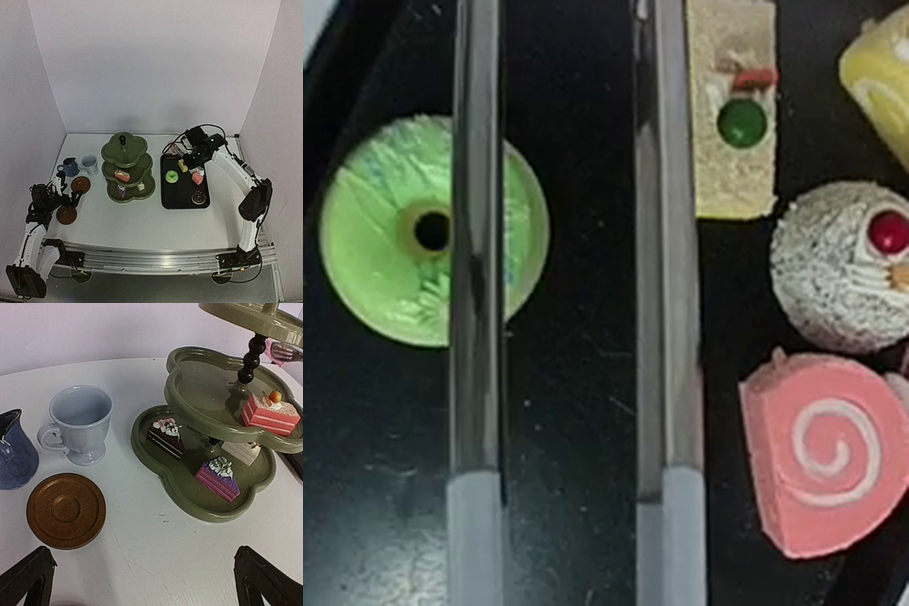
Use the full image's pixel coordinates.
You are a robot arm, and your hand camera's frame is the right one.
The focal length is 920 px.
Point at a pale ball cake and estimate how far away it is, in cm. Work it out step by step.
Pixel: (856, 265)
Endpoints: (815, 187), (894, 345)
Apparent size = √((894 - 815)² + (345 - 187)²) = 177 px
Real size ≈ 5.5 cm
Distance from the camera = focal length · real size / apparent size = 920 · 5.5 / 177 = 28.6 cm
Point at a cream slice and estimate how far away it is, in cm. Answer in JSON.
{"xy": [736, 105], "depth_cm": 25.3}
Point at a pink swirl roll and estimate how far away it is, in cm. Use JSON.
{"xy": [830, 444], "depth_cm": 26.5}
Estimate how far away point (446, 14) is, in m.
0.29
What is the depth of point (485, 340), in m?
0.08
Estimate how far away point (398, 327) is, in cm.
26.2
